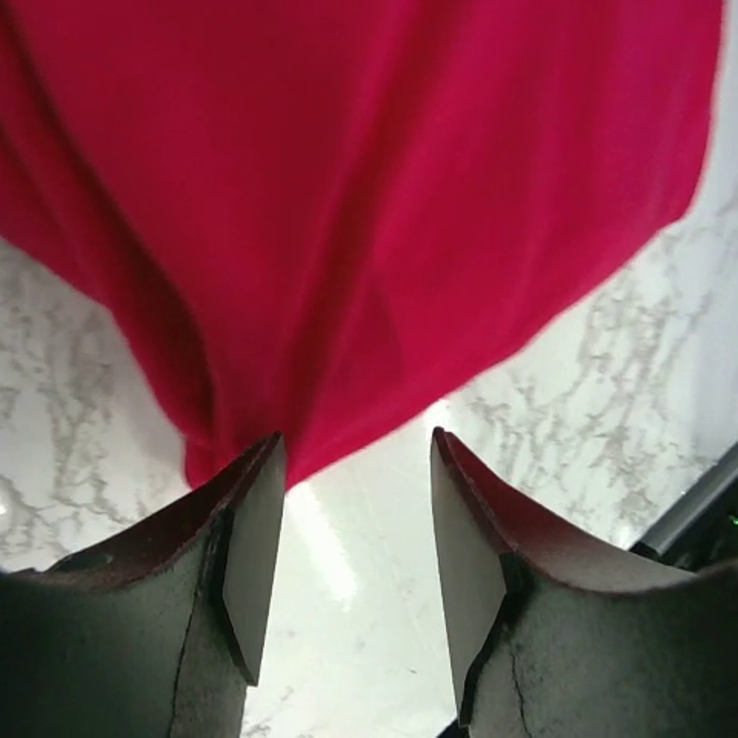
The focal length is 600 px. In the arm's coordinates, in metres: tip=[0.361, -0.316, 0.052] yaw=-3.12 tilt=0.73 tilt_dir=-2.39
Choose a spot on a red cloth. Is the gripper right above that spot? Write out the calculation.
Red cloth: at (326, 206)
Going straight down, the gripper lands at: (297, 402)
Offset right in the image ≈ 0.012 m
Offset up in the image ≈ 0.053 m
Image right, in the arm's axes = (cos(yaw), sin(yaw)) = (cos(-3.12), sin(-3.12)) = (-1.000, -0.022)
Image up, in the arm's axes = (-sin(yaw), cos(yaw)) = (0.022, -1.000)
Move = offset right * image right + offset up * image up = 0.012 * (-1.000, -0.022) + 0.053 * (0.022, -1.000) = (-0.011, -0.053) m
Goal = tip + move = (0.361, -0.316) + (-0.011, -0.053) = (0.350, -0.369) m
Distance to move = sqrt((-0.011)^2 + (-0.053)^2) = 0.054 m
Lined up (within 0.02 m)? 0.054 >= 0.02, so no
